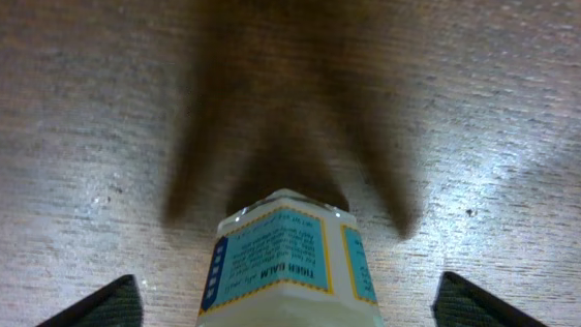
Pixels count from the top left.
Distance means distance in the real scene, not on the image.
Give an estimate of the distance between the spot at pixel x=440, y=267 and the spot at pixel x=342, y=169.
53 mm
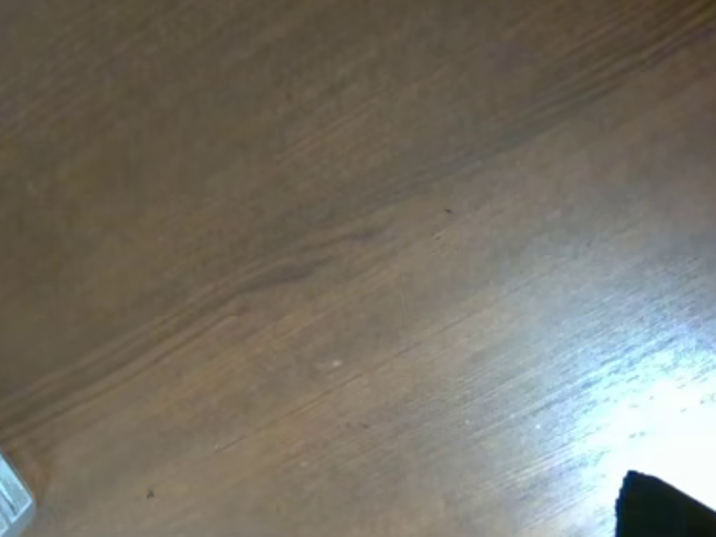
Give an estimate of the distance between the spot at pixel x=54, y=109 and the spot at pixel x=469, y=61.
257 mm
